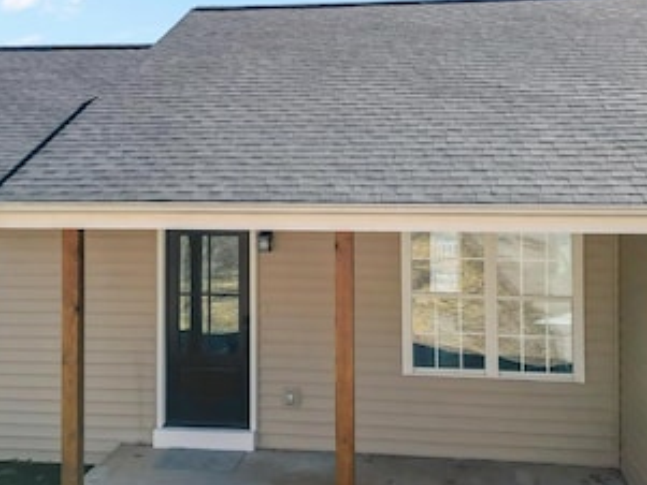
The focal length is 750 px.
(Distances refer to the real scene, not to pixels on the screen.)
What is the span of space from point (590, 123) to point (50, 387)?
5.52 meters

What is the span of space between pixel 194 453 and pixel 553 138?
4319mm

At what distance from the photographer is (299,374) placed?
7255mm

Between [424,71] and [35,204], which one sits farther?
[424,71]

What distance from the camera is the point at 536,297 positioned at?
22.8ft

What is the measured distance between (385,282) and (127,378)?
8.88ft

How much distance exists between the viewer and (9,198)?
534 centimetres

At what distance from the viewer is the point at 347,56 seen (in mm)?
7614

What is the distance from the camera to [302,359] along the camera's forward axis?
723 cm

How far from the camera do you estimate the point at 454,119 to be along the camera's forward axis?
6047 millimetres

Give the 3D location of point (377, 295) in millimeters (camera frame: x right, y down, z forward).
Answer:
(496, 481, 7092)

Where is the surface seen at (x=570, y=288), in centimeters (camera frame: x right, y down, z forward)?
(223, 40, 690)

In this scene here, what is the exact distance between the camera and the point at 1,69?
933cm

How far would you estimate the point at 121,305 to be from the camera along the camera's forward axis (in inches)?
288

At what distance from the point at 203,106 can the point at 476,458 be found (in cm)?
408

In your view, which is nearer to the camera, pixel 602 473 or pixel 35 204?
pixel 35 204

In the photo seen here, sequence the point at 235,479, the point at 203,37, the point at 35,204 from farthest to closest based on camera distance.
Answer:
the point at 203,37, the point at 235,479, the point at 35,204

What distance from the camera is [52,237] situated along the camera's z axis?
23.6 feet

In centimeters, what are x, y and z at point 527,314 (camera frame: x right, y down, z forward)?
(185, 64, 695)

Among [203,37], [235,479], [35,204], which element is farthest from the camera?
[203,37]

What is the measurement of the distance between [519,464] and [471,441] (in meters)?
0.45

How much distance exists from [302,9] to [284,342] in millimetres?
4589

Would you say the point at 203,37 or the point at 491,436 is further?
the point at 203,37
